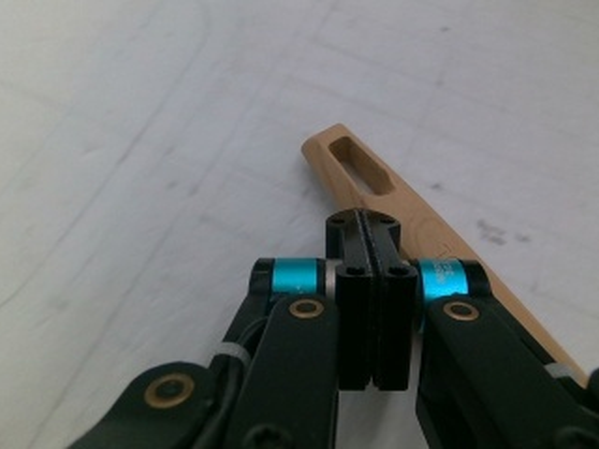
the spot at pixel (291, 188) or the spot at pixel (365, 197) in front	The spot at pixel (365, 197)
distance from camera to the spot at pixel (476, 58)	144 mm
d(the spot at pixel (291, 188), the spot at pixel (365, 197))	30 mm
